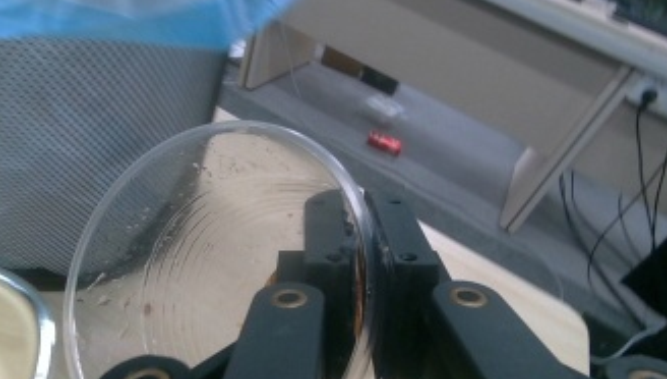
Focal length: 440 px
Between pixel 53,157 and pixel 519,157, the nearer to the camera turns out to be pixel 53,157.
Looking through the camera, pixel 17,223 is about 0.24 metres away.
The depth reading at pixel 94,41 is 0.19 metres.
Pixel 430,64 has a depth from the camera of 1.45 metres.
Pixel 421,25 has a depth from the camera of 1.40 metres.
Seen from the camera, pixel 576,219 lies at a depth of 1.84 metres.
